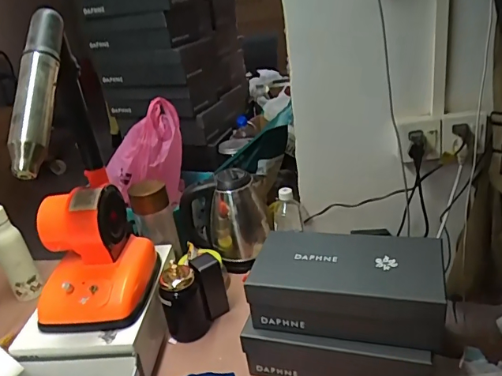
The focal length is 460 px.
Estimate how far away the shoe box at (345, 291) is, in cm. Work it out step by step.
Endpoints: (244, 282), (447, 304)
True size: about 33.8 cm
Size in the image = sqrt((447 - 244)^2 + (304 - 282)^2) = 204 px
Depth = focal length * true size / size in the image = 460 * 33.8 / 204 = 76.2 cm
